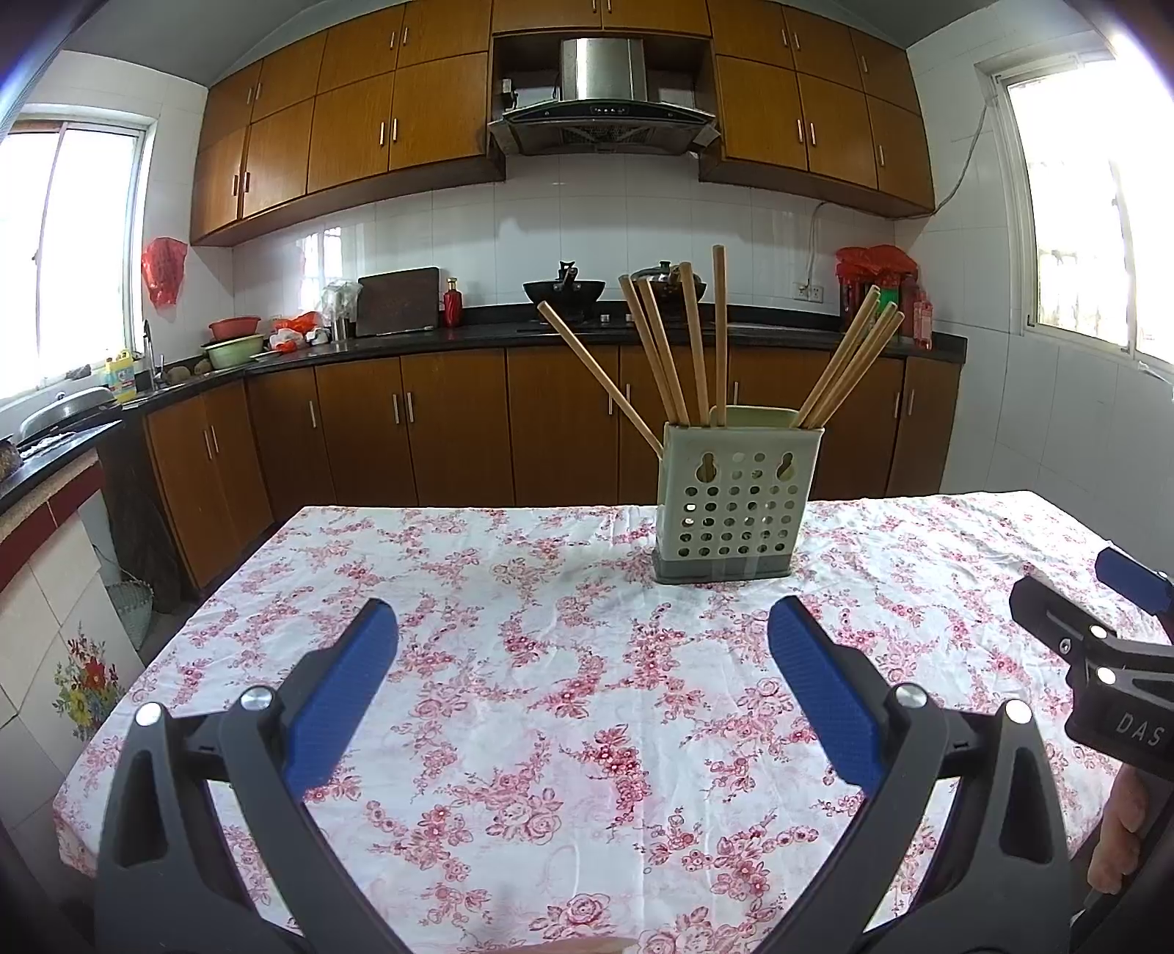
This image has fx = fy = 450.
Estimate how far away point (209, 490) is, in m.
1.244
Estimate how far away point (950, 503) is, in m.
0.506
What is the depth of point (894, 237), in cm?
171.7
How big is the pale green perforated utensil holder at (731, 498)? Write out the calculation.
True size ≈ 15.3 cm
Opposite edges: (733, 580), (744, 407)
Size in pixels = √((744 - 733)² + (580 - 407)²) = 173 px
